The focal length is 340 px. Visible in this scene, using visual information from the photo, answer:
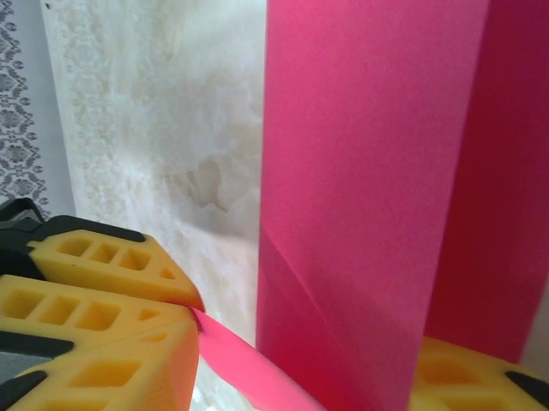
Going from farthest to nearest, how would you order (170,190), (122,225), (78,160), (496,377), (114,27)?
(78,160), (122,225), (114,27), (170,190), (496,377)

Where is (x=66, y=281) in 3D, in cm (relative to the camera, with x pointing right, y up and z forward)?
(-6.9, -2.4, 11.0)

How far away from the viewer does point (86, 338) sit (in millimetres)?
90

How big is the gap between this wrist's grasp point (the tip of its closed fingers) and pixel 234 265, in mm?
80

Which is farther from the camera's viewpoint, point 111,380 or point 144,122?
point 144,122

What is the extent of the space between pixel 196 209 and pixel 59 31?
403 mm

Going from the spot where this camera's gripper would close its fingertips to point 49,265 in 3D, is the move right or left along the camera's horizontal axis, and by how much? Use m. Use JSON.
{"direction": "left", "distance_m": 0.074}

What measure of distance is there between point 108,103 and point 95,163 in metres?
0.113

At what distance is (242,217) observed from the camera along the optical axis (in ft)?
0.514

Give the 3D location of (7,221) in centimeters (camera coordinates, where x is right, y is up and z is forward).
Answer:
(-10.5, -0.5, 13.0)

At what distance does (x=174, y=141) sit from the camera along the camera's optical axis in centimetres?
20.3

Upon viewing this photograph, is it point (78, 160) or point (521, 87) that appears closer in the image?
point (521, 87)

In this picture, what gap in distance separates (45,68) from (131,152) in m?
0.449

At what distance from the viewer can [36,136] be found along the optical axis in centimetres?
58.5

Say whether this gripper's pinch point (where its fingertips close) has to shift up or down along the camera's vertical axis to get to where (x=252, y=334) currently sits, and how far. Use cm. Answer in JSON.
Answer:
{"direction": "down", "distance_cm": 2.7}

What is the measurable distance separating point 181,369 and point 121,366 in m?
0.015

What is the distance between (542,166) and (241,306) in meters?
0.140

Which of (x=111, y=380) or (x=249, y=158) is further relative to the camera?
(x=249, y=158)

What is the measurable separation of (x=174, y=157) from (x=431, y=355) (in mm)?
178

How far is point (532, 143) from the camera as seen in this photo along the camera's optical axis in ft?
0.214

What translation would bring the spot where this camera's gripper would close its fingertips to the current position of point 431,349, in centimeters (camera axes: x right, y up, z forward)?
(3.3, 0.5, -2.2)

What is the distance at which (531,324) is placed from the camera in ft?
0.235

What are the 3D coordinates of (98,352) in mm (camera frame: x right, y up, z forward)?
(-37, -30, 71)

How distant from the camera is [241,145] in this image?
148 millimetres

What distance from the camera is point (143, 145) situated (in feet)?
0.812

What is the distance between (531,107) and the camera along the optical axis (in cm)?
6.4

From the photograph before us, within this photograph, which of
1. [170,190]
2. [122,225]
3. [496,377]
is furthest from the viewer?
[122,225]
